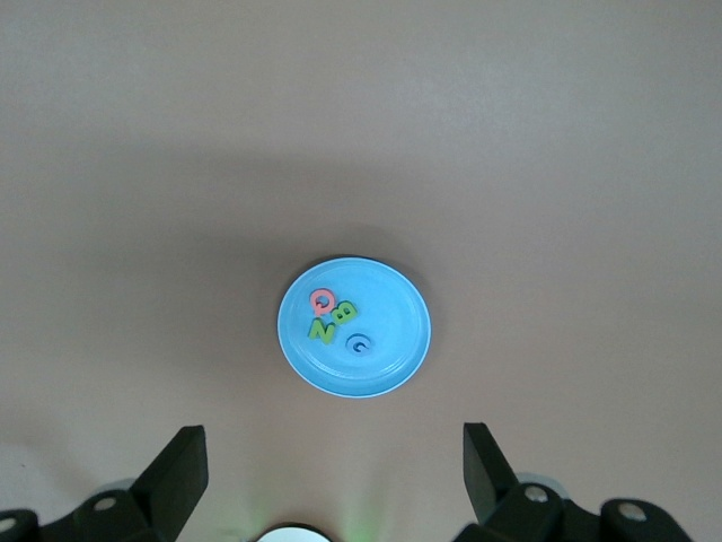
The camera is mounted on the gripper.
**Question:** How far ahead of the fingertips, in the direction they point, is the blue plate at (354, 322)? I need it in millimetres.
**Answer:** 414 mm

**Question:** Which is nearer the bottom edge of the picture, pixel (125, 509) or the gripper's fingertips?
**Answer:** pixel (125, 509)

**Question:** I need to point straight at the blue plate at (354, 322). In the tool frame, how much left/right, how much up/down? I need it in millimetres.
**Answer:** right by 3 mm / down by 54 mm

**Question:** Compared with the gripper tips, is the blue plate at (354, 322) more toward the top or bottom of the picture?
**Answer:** top

